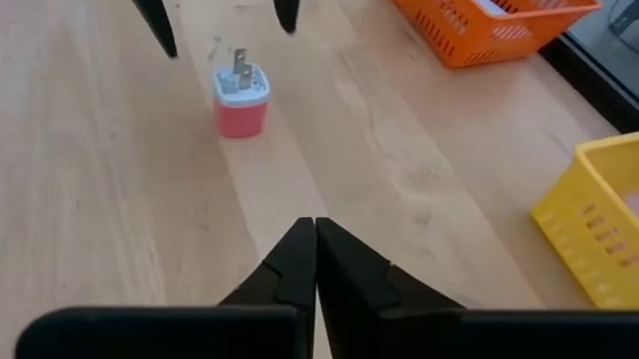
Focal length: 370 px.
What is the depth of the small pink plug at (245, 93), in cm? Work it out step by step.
Real size: about 3.0 cm
Opposite edges: (215, 93), (269, 93)
Size in the image = 269 - 215 = 54 px
Distance from the camera = focal length * real size / size in the image = 370 * 3.0 / 54 = 20.6 cm
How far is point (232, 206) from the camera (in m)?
0.204
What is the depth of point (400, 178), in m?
0.230
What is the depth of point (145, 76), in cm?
24.8
